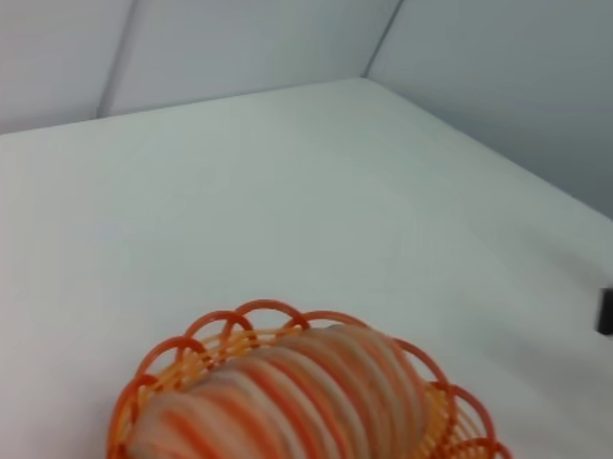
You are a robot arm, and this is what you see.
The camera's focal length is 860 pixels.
> Is the distance from the camera to the spot at pixel (x=4, y=175) smaller than the distance from the camera to the spot at pixel (x=10, y=413)? Answer in JSON.
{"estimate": false}
> How far is the spot at pixel (x=406, y=334) located from the spot at pixel (x=10, y=413) in m? Answer in JSON.
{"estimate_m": 0.222}
> What depth would a depth sensor at the camera report for the spot at pixel (x=571, y=270) in m? Answer in JSON.
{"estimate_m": 0.632}
> If you stretched a string from the spot at pixel (x=571, y=270) straight to the spot at pixel (x=47, y=302), how long would it be in m? Answer in JSON.
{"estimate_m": 0.402}
> Which object lies further away from the lens, the spot at pixel (x=406, y=334) or the spot at pixel (x=47, y=302)? Answer in JSON.
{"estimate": "spot at pixel (x=406, y=334)"}
